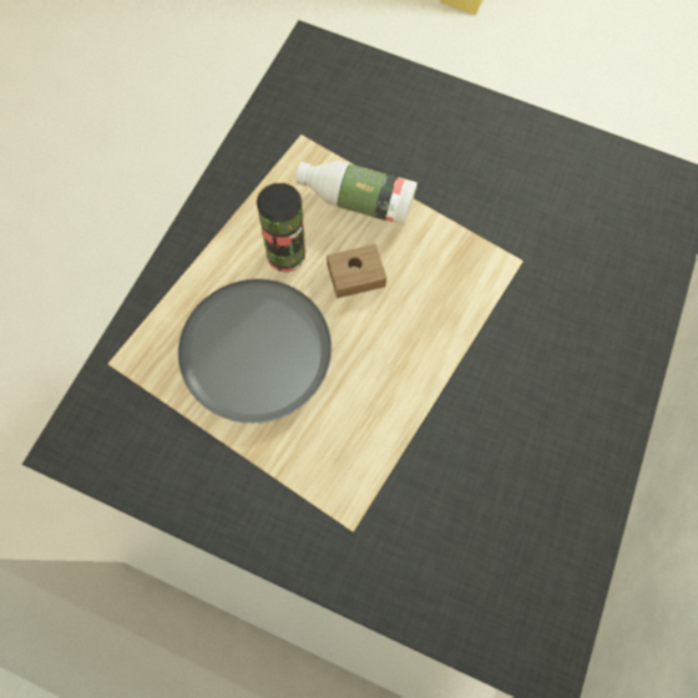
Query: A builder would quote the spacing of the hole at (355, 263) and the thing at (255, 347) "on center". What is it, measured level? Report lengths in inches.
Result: 6.7 inches
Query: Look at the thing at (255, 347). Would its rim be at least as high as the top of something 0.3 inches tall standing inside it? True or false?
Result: True
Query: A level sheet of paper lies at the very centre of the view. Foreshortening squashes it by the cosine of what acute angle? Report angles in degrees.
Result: 20°
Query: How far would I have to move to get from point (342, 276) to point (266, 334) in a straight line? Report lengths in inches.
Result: 4.9 inches
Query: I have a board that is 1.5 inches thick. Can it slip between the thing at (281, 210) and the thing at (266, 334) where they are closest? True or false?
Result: False
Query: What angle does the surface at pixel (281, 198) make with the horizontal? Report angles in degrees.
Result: 0°
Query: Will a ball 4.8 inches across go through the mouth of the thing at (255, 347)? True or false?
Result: True
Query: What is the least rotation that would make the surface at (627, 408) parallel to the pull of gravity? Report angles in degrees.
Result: 90°
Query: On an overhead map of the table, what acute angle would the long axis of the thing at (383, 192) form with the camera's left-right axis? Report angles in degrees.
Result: 17°
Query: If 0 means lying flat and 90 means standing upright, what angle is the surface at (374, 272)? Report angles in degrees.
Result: 0°
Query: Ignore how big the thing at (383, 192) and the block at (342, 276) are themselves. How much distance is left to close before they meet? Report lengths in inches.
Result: 1.6 inches
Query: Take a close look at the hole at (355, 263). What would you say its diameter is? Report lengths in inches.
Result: 0.8 inches
